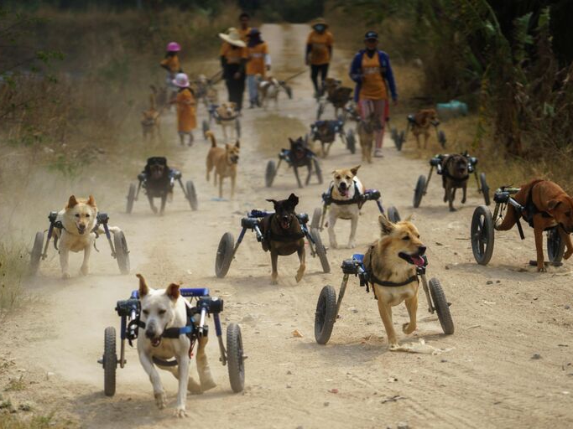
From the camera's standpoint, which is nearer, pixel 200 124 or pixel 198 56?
pixel 200 124

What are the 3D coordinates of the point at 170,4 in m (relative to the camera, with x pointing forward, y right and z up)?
(55.55, -6.43, 11.67)

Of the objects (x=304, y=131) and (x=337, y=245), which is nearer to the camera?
(x=337, y=245)

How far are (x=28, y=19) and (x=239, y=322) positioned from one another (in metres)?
8.76

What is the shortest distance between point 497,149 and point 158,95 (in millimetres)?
14056

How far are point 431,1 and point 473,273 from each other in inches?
482

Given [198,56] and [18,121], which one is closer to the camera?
[18,121]

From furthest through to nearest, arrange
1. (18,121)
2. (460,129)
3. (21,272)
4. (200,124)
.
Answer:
(200,124) → (460,129) → (18,121) → (21,272)

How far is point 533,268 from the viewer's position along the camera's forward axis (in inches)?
479

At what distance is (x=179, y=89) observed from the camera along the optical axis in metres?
26.8

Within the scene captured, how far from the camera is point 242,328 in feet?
32.9

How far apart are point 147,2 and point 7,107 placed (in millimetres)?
37668

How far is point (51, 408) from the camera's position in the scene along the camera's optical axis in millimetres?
7720

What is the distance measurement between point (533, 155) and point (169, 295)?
12698mm

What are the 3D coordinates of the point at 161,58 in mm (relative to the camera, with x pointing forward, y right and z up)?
(43220, -5401, 6761)

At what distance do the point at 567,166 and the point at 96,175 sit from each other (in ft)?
30.2

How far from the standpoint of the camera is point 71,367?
348 inches

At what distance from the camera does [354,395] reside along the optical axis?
25.2ft

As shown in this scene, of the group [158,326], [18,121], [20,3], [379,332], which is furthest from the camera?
[20,3]

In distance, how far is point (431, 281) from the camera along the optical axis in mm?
9235

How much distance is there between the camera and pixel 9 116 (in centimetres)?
1941

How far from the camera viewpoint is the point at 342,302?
11.0 m

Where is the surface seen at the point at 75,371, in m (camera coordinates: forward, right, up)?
(8.71, -1.84, -1.37)
